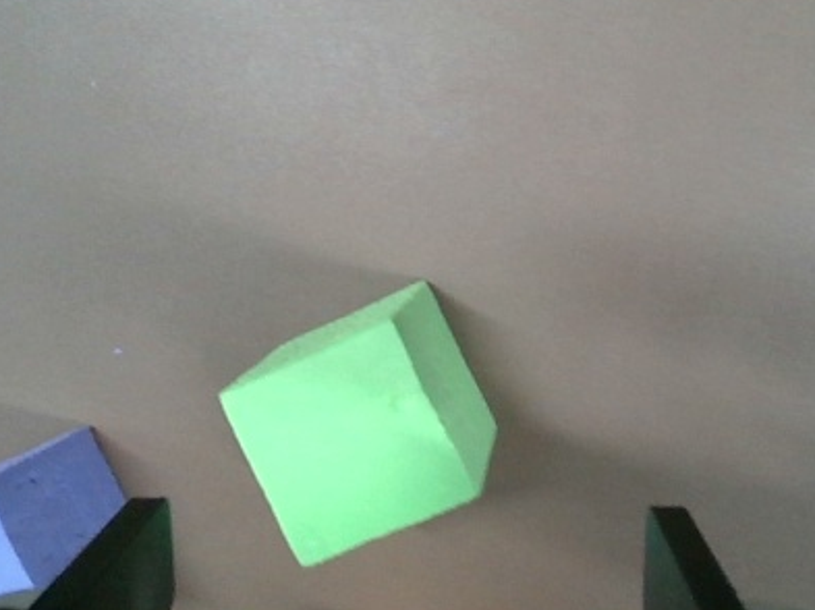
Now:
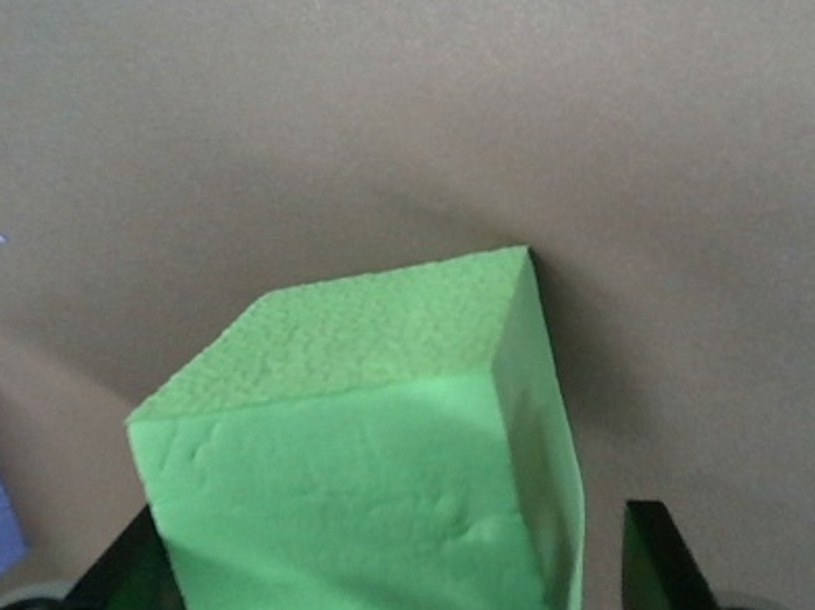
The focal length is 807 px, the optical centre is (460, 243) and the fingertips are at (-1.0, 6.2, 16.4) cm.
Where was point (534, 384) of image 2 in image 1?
[426, 334]
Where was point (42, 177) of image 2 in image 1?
[139, 307]
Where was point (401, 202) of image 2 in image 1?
[353, 271]
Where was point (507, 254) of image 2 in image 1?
[413, 286]
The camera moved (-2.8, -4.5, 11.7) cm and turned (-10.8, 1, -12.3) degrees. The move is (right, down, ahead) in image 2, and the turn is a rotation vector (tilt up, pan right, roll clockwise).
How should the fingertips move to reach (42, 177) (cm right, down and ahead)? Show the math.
In image 1: (139, 307)
Lens distortion: small
Without the rotation = (139, 307) rotated by (10.8, -1, 12.3) degrees = (129, 83)
Shift in y = 83 - 177 = -94 px
Pixels from centre = 83 - 243 = -160 px
Depth = (focal length * move down - pixels from centre * move ahead) / shift = (807 * (-4.5) - (-160) * 11.7) / (-94) = (-3631.5 - (-1872)) / (-94) = -1759.5 / (-94) = 18.7 cm
Right of the camera = (x - centre x) * depth / focal length = (42 - 460) * 18.7 / 807 = -9.7 cm
Down from the camera = (y - centre y) * depth / focal length = (177 - 243) * 18.7 / 807 = -1.5 cm
Offset = (right, down, depth) - fingertips = (-9.7, -1.5, 18.7) - (-1.0, 6.2, 16.4) = (-8.7, -7.7, 2.3) cm
Between the fingers? no
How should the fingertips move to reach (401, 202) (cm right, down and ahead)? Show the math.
In image 1: (353, 271)
Lens distortion: small
Without the rotation = (353, 271) rotated by (10.8, -1, 12.3) degrees = (350, 93)
Shift in y = 93 - 202 = -109 px
Pixels from centre = 93 - 243 = -150 px
Depth = (focal length * move down - pixels from centre * move ahead) / shift = (807 * (-4.5) - (-150) * 11.7) / (-109) = (-3631.5 - (-1755)) / (-109) = -1876.5 / (-109) = 17.2 cm
Right of the camera = (x - centre x) * depth / focal length = (401 - 460) * 17.2 / 807 = -1.3 cm
Down from the camera = (y - centre y) * depth / focal length = (202 - 243) * 17.2 / 807 = -0.9 cm
Offset = (right, down, depth) - fingertips = (-1.3, -0.9, 17.2) - (-1.0, 6.2, 16.4) = (-0.3, -7.1, 0.8) cm
Between the fingers? no
